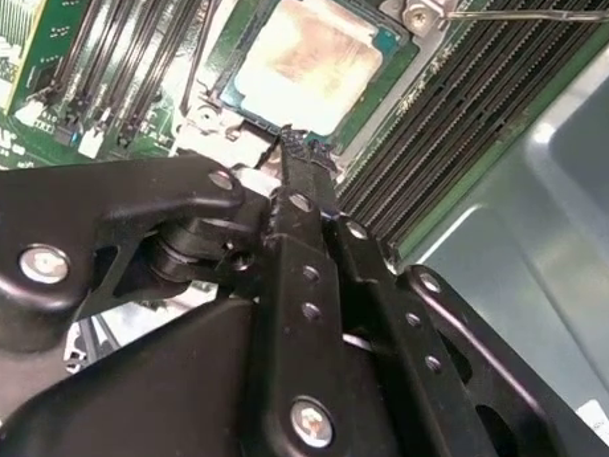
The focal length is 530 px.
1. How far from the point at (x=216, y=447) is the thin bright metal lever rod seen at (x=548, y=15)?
Approximately 135 mm.
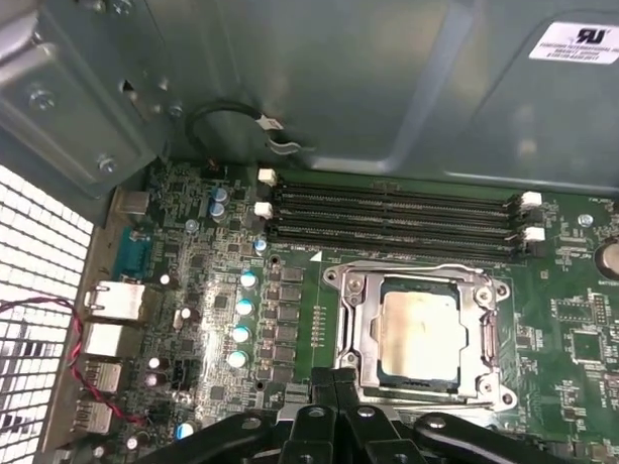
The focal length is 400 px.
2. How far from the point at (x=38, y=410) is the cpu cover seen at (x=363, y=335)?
Approximately 146 mm.
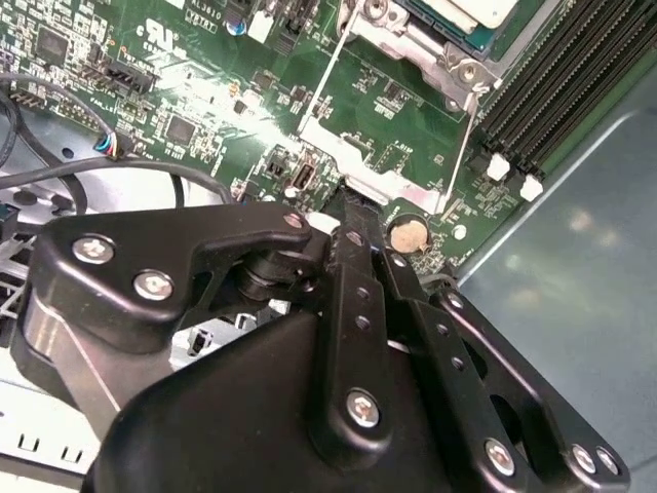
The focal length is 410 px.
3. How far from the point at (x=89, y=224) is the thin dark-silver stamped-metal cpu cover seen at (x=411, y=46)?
Approximately 137 mm.
